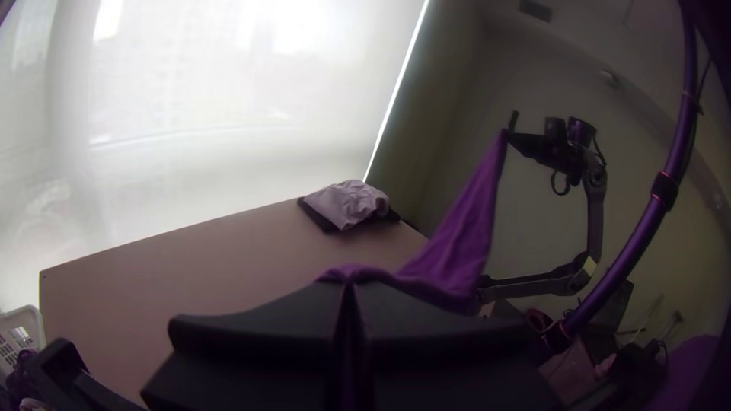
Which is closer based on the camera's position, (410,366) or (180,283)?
(410,366)

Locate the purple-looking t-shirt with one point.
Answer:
[458, 243]

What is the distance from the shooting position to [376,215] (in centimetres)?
93.8

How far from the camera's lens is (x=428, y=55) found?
1247 millimetres

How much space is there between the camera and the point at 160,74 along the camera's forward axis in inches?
18.48

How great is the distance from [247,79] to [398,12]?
2.513 ft

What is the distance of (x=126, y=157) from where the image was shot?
19.92 inches

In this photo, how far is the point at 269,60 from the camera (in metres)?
0.69

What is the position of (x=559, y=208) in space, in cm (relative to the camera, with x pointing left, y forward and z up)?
(-146.7, 138.2, 1.2)

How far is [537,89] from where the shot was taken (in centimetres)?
138.3

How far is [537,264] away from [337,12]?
77.77 inches

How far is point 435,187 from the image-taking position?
6.989 feet

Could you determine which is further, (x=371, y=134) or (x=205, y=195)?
(x=371, y=134)

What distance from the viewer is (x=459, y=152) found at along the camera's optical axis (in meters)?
1.93

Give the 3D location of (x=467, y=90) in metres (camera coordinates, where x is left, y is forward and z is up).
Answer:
(-0.948, 1.767, 0.952)

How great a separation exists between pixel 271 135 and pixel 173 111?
0.37 meters

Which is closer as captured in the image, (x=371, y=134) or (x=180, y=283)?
(x=180, y=283)

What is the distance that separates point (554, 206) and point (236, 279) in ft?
6.25
